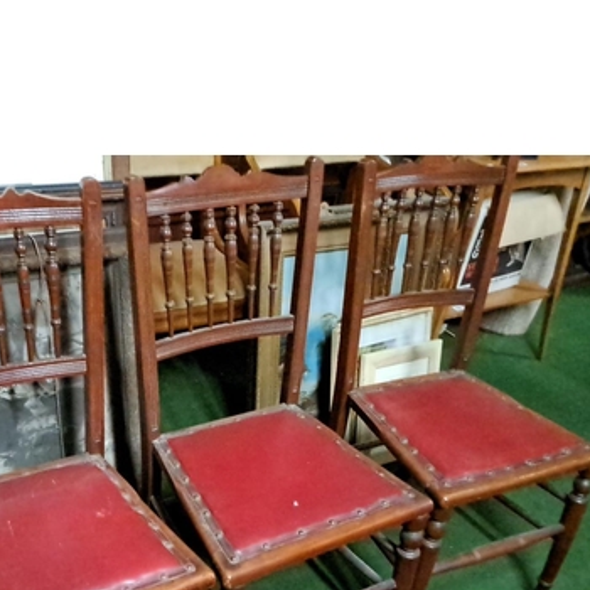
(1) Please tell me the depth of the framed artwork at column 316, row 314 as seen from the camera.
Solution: 7.2ft
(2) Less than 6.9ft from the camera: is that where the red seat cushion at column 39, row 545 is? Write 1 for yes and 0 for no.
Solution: 1
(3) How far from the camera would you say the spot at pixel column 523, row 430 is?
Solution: 5.6ft
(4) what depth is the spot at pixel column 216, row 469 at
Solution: 5.2ft
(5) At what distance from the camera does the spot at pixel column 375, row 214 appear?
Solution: 5.6ft
